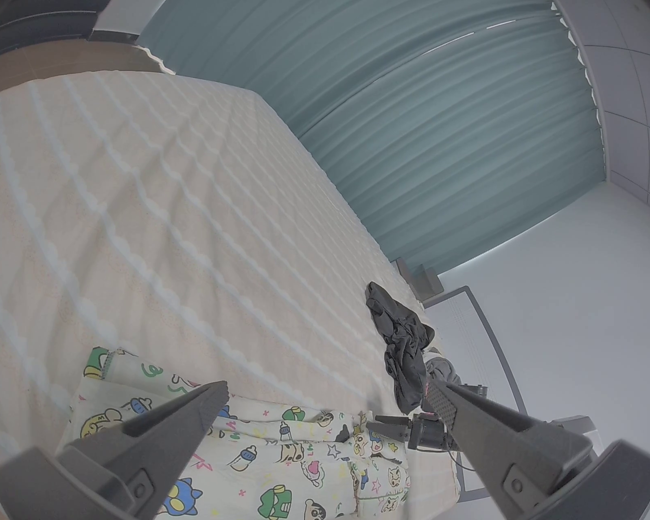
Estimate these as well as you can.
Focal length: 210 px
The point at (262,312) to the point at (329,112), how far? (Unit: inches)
55.4
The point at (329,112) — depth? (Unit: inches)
49.0
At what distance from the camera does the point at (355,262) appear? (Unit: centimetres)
83.9
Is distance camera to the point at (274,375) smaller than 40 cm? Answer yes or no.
Yes
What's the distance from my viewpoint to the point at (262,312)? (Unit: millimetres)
322
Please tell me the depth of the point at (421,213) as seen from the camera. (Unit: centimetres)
158.3
